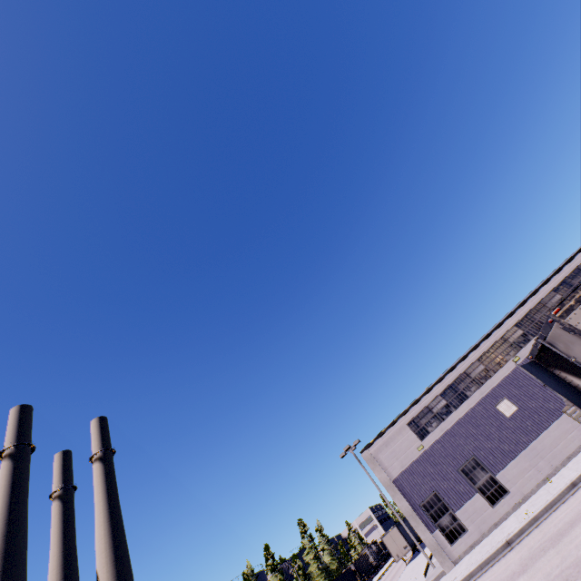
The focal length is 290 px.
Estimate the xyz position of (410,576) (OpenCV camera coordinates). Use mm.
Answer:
(10811, 25742, 26109)

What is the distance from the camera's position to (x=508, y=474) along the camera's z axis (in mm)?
18406

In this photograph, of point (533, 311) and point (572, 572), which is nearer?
point (572, 572)

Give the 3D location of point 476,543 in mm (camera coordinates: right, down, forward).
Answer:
(11263, 15339, 17625)

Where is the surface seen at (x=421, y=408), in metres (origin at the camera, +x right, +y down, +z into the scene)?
(10.05, 9.07, 22.25)

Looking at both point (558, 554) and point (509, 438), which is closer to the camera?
point (558, 554)

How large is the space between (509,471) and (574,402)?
18.1 m

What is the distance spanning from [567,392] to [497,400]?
59.2ft

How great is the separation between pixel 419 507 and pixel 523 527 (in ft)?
22.6

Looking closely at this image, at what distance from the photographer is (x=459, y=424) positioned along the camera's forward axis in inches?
816

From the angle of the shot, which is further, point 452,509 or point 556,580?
point 452,509

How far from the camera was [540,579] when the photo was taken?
30.6ft

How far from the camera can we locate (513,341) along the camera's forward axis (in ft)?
71.4

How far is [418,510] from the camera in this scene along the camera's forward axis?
19.5 m

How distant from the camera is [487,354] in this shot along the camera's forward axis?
871 inches

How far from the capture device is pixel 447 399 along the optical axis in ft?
71.9

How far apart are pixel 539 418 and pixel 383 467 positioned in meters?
10.8

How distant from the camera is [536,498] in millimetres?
16203

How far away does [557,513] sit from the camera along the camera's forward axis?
13023mm

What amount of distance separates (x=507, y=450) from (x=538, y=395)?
4.31 metres

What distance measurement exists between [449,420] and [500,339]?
288 inches

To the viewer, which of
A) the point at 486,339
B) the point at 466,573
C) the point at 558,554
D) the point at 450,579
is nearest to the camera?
the point at 558,554

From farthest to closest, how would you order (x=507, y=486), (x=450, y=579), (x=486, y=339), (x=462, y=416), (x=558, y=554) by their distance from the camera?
(x=486, y=339) → (x=462, y=416) → (x=507, y=486) → (x=450, y=579) → (x=558, y=554)
